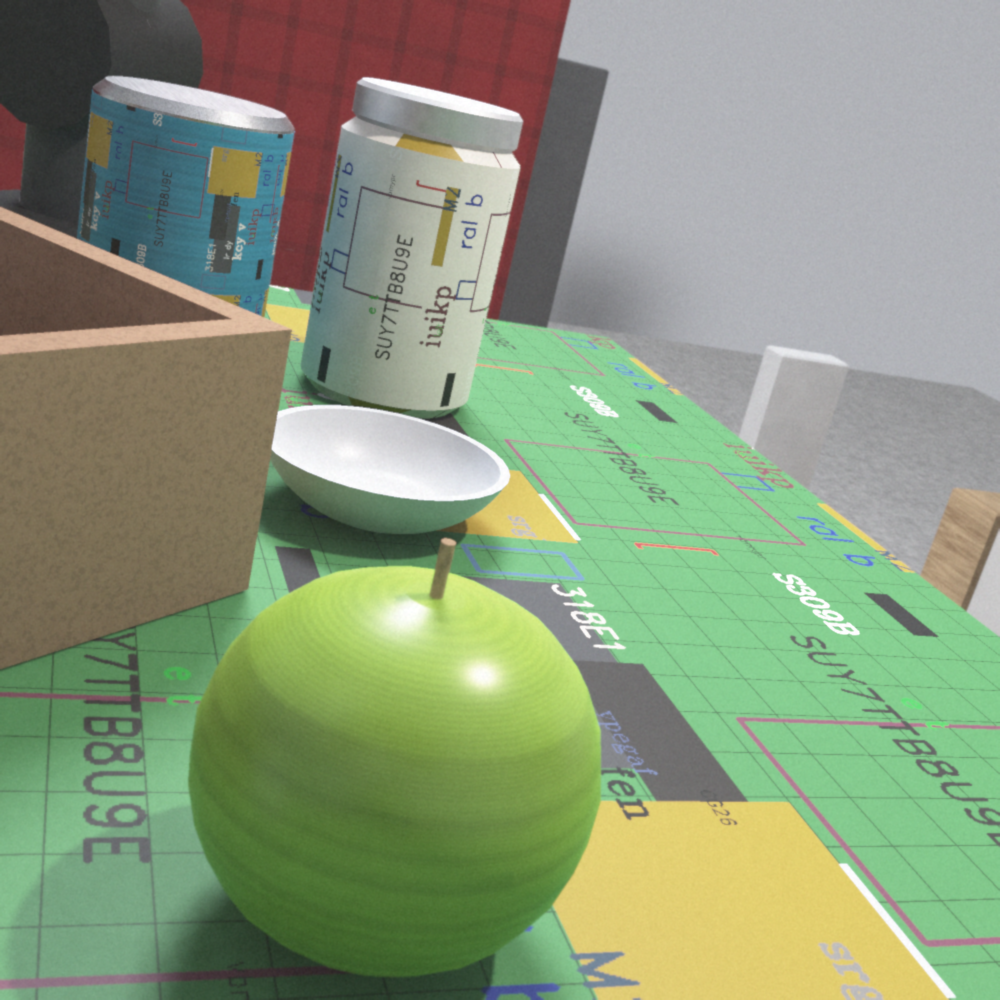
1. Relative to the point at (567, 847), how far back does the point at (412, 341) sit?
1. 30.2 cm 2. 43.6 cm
1
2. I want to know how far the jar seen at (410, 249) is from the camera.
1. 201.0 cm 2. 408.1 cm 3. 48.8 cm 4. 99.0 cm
3
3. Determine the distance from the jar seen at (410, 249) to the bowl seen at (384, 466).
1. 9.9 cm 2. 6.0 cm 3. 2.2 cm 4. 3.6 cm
1
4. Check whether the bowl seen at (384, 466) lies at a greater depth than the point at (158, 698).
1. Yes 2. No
1
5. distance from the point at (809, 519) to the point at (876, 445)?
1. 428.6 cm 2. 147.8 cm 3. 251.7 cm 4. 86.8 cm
1
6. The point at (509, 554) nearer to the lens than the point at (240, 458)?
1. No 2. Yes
1
